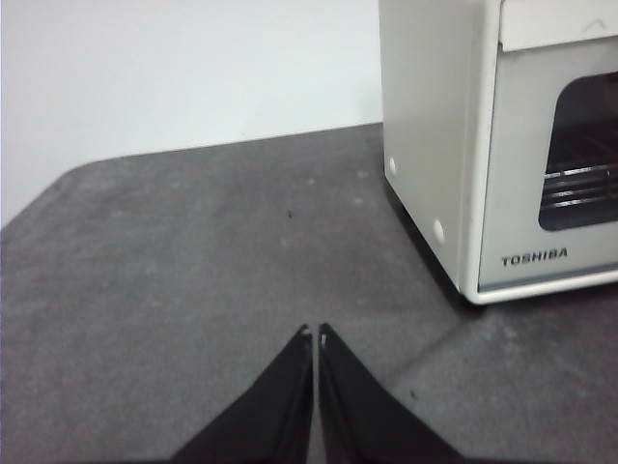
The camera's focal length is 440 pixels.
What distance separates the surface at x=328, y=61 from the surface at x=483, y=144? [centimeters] Best guess: 49.7 cm.
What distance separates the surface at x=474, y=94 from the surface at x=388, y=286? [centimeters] Best guess: 17.3 cm.
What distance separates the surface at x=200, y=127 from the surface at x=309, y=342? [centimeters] Best guess: 66.1 cm.
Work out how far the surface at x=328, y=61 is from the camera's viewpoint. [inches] About 26.3 in.
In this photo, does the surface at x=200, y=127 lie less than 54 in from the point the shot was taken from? yes
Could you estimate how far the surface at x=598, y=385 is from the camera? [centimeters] 24.8 cm from the camera.
